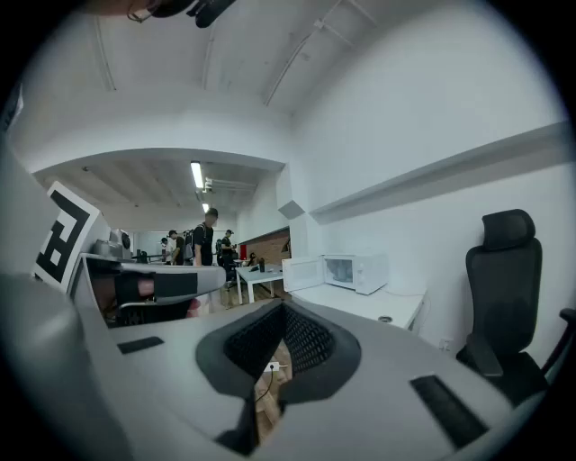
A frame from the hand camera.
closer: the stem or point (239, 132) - No stem in this image
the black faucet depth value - Not in the image
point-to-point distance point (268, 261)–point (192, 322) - 297.8cm
